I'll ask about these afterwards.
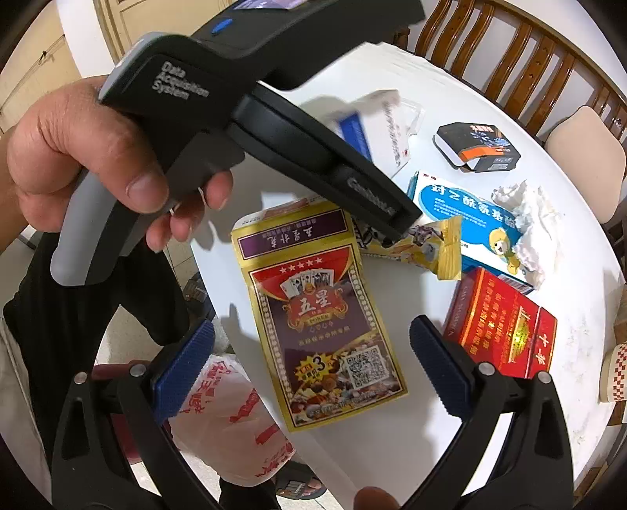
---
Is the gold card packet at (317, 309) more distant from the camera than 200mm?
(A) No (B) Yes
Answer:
(A) No
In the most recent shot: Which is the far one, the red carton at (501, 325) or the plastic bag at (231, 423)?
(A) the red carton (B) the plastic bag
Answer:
(B) the plastic bag
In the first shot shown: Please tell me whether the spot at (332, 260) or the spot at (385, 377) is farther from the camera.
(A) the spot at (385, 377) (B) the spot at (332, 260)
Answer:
(B) the spot at (332, 260)
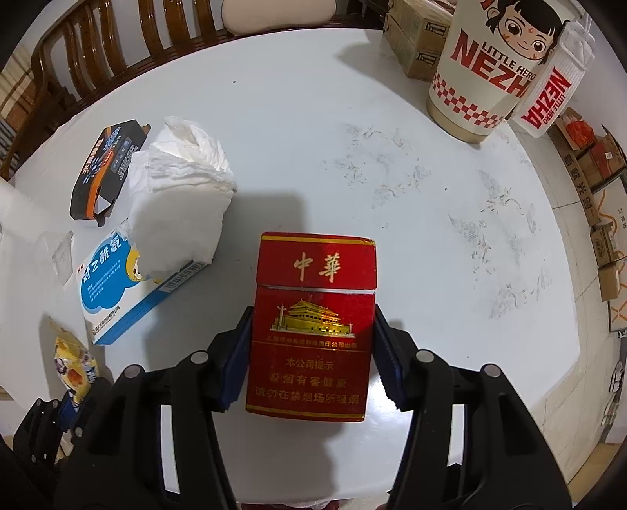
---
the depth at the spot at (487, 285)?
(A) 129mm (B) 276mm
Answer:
(A) 129mm
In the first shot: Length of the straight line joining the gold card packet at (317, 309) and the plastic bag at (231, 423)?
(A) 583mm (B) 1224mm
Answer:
(A) 583mm
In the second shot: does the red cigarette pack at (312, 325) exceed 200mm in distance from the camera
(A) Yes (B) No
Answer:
(B) No
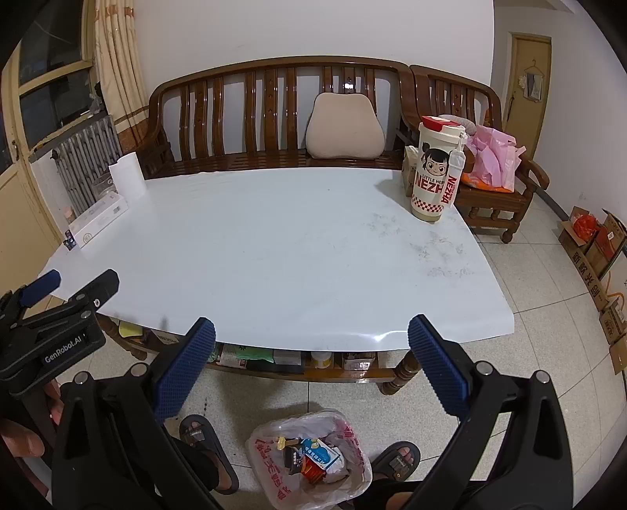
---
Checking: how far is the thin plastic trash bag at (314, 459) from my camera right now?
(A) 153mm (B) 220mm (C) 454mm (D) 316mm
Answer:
(C) 454mm
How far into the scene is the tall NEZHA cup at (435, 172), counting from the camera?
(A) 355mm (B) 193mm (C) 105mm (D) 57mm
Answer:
(A) 355mm
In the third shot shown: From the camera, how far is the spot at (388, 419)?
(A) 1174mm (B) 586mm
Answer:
(B) 586mm
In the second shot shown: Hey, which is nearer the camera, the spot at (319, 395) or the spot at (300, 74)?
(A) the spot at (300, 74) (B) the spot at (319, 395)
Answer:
(B) the spot at (319, 395)
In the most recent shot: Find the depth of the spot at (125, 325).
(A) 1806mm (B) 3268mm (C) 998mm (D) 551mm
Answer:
(D) 551mm
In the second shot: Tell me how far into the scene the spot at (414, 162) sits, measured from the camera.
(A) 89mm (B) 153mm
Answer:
(B) 153mm
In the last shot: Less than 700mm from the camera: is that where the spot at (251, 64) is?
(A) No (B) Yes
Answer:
(A) No
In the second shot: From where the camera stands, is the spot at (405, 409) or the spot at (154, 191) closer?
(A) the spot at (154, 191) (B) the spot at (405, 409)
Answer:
(B) the spot at (405, 409)
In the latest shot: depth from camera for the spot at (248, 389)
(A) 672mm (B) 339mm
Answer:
(A) 672mm
